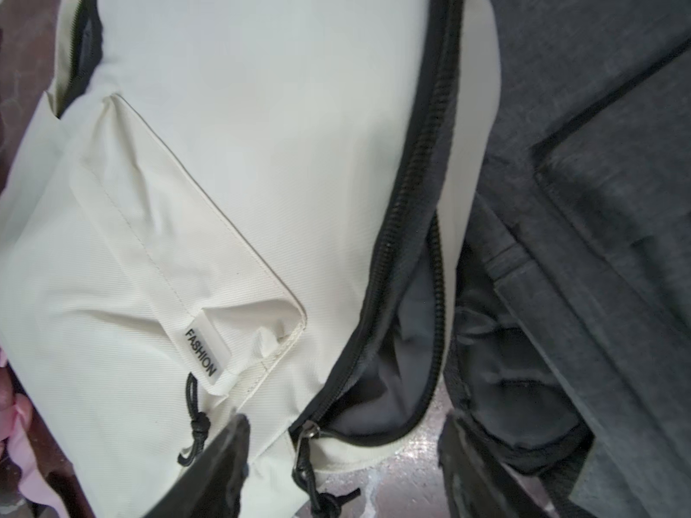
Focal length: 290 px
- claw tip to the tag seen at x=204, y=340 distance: 102 millimetres
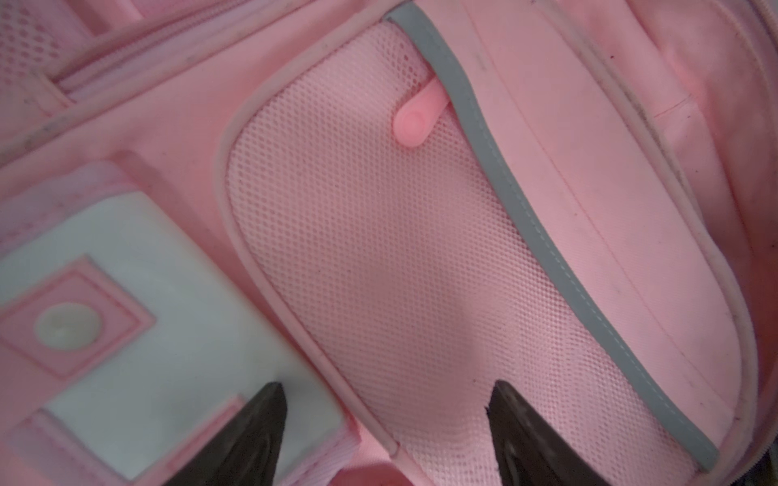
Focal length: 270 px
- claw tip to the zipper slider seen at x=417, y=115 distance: 97 millimetres
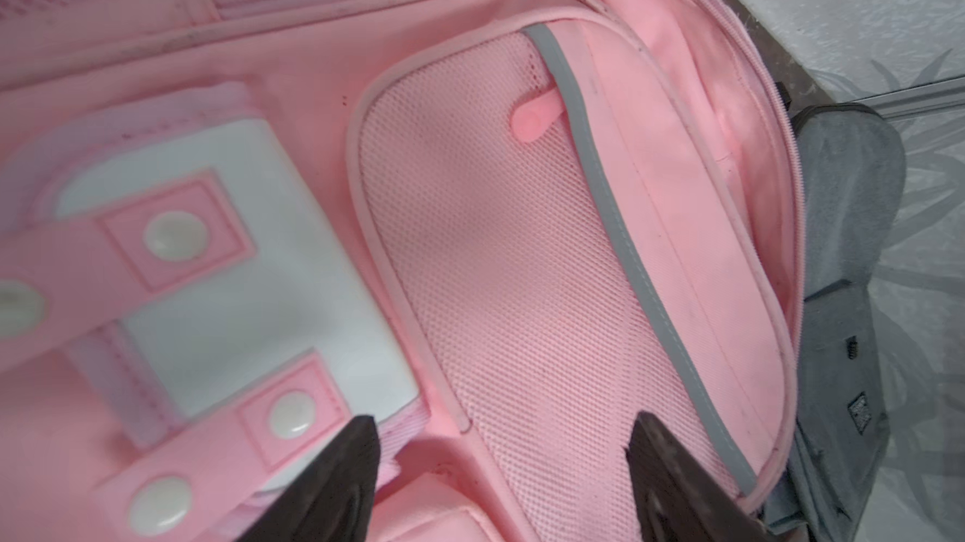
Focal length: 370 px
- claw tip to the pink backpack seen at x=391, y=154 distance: 88 millimetres
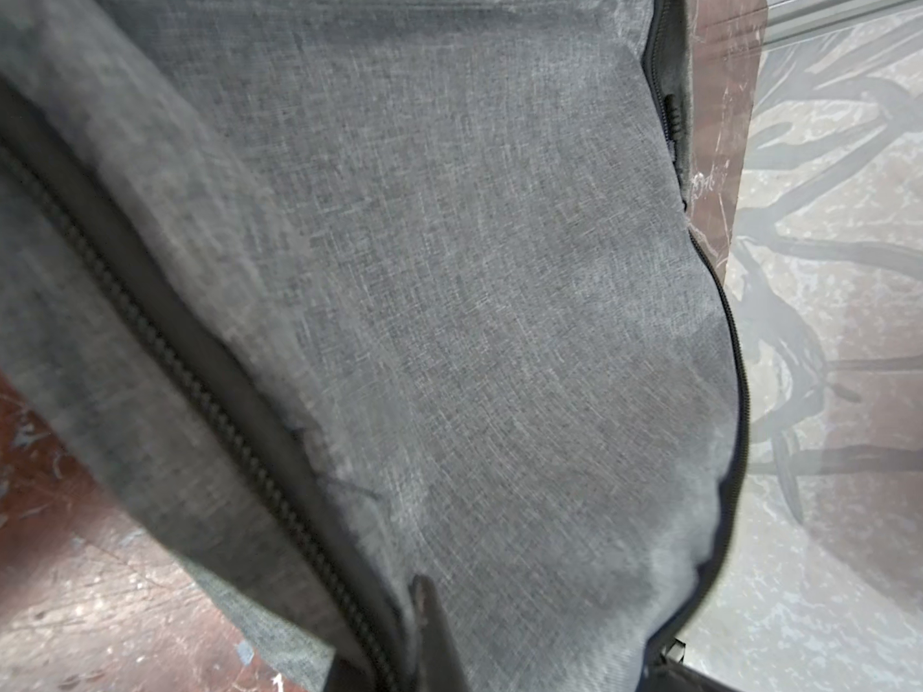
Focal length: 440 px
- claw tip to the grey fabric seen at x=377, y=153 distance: 97 millimetres
